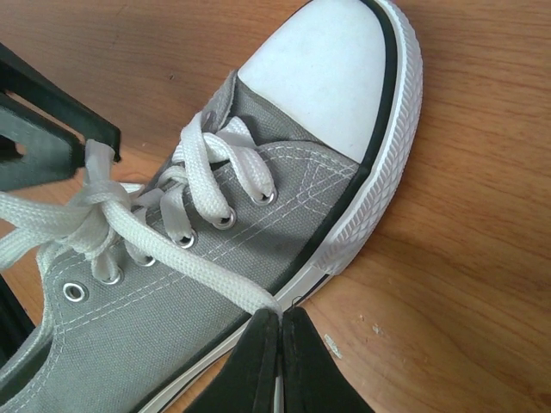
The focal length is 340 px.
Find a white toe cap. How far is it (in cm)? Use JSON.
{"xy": [318, 68], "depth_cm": 11.5}
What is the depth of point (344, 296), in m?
0.137
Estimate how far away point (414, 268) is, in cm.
12.6
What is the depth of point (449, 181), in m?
0.126
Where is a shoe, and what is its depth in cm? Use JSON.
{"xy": [276, 185], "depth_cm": 11.4}
